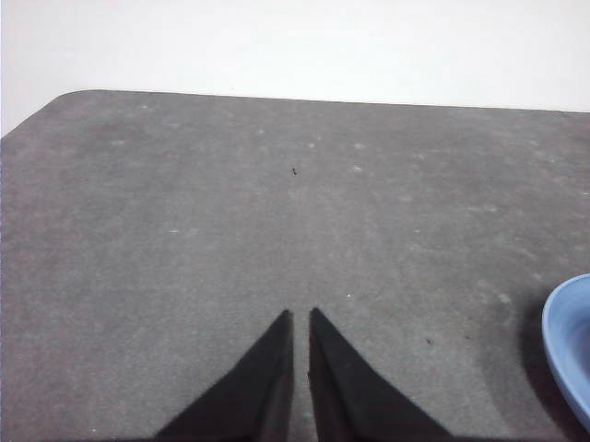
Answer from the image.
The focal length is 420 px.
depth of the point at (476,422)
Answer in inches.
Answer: 9.1 inches or so.
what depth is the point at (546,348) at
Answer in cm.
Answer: It's 24.6 centimeters away.
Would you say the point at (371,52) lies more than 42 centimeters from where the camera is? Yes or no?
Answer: yes
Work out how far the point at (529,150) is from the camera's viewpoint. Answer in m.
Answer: 0.592 meters from the camera.
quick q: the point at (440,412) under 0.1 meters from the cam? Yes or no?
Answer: no
